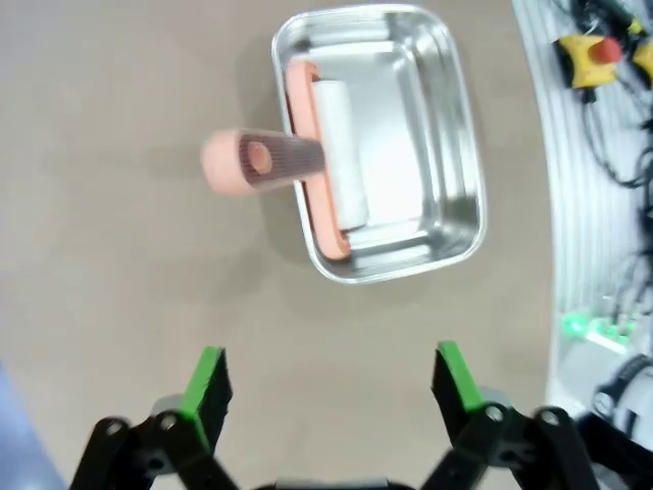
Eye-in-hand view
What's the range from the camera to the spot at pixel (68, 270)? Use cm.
The spot at pixel (68, 270) sits about 27.0 cm away.

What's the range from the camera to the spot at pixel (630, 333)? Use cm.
The spot at pixel (630, 333) sits about 46.4 cm away.

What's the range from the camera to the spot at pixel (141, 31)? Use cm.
The spot at pixel (141, 31) sits about 24.4 cm away.

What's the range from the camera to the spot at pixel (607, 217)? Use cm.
The spot at pixel (607, 217) sits about 50.1 cm away.

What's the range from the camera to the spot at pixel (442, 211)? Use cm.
The spot at pixel (442, 211) sits about 29.4 cm away.

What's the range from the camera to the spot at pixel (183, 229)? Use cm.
The spot at pixel (183, 229) sits about 28.0 cm away.

